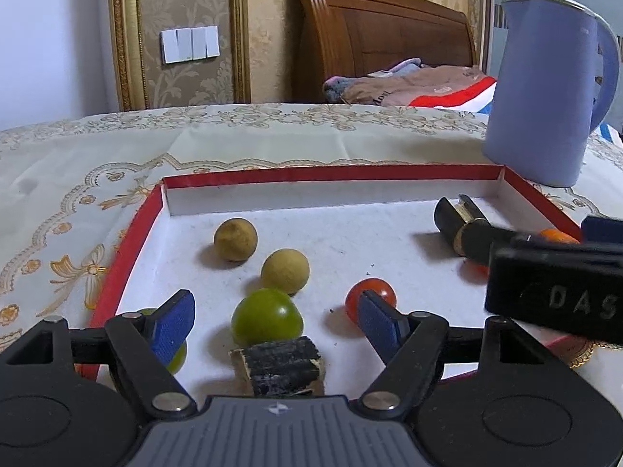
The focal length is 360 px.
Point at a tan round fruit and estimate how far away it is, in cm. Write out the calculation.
Pixel: (286, 268)
Endpoints: (264, 262), (308, 277)
Size in the image = sqrt((308 - 264)**2 + (277 - 262)**2) = 46 px
Real size ~ 2.7 cm
Distance from the camera = focal length * real size / size in the image = 360 * 2.7 / 46 = 21.1 cm
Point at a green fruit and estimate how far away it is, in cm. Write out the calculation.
Pixel: (265, 316)
Endpoints: (231, 322), (298, 309)
Size in the image = sqrt((298 - 231)**2 + (322 - 309)**2) = 68 px
Real size ~ 3.3 cm
Distance from the camera = focal length * real size / size in the image = 360 * 3.3 / 68 = 17.5 cm
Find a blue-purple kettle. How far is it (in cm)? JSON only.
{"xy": [544, 111], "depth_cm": 32.3}
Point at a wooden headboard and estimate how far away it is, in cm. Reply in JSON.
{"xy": [358, 29], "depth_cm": 123.6}
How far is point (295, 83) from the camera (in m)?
1.22
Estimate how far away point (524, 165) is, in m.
0.36
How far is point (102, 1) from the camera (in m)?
0.69
